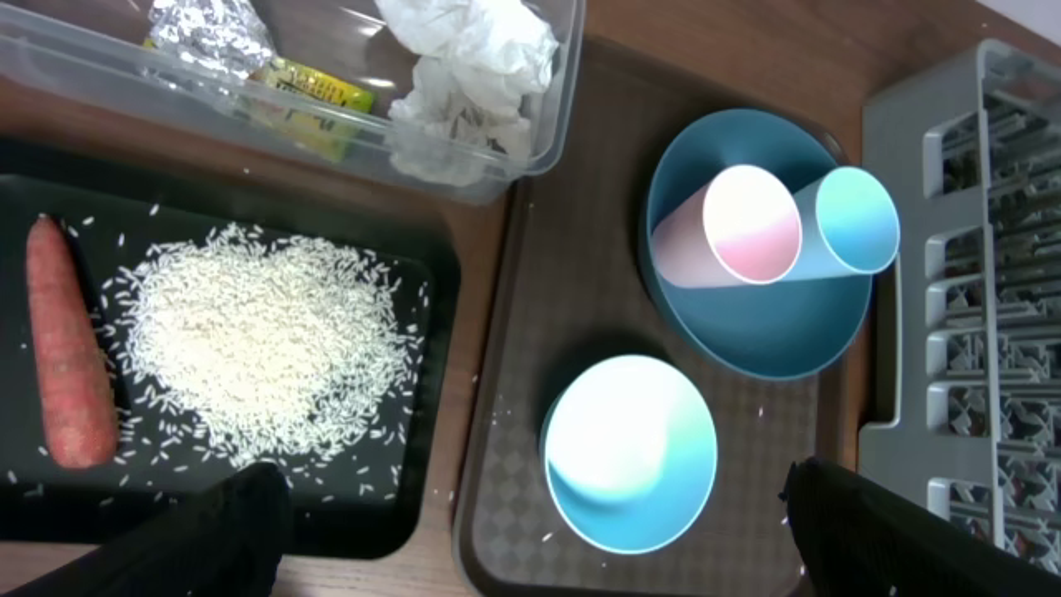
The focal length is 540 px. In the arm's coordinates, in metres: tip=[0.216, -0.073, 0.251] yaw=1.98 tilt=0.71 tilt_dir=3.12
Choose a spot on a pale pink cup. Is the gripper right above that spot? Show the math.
Pale pink cup: pixel (726, 214)
Where the gripper would land: (391, 419)
Error right in the picture ≈ 0.212 m
Error up in the picture ≈ 0.139 m
Picture right, in the arm's axes = (cos(yaw), sin(yaw)) = (cos(1.98), sin(1.98)) = (-0.398, 0.917)
Picture up, in the arm's axes = (-sin(yaw), cos(yaw)) = (-0.917, -0.398)
Move = error right × picture right + error up × picture up = 0.212 × (-0.398, 0.917) + 0.139 × (-0.917, -0.398) = (-0.212, 0.139) m
New position = tip + move = (0.216, -0.073) + (-0.212, 0.139) = (0.004, 0.066) m
Distance to move = √((-0.212)² + 0.139²) = 0.254 m
Lined up (within 0.02 m)? 0.254 ≥ 0.02, so no
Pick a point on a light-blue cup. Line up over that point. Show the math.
Light-blue cup: pixel (627, 436)
Where the gripper would land: (391, 419)
Error right in the picture ≈ 0.158 m
Error up in the picture ≈ -0.012 m
Picture right, in the arm's axes = (cos(yaw), sin(yaw)) = (cos(1.98), sin(1.98)) = (-0.398, 0.917)
Picture up, in the arm's axes = (-sin(yaw), cos(yaw)) = (-0.917, -0.398)
Move = error right × picture right + error up × picture up = 0.158 × (-0.398, 0.917) + (-0.012) × (-0.917, -0.398) = (-0.052, 0.150) m
New position = tip + move = (0.216, -0.073) + (-0.052, 0.150) = (0.164, 0.077) m
Distance to move = √((-0.052)² + 0.150²) = 0.159 m
Already lined up (within 0.02 m)? 0.159 ≥ 0.02, so no
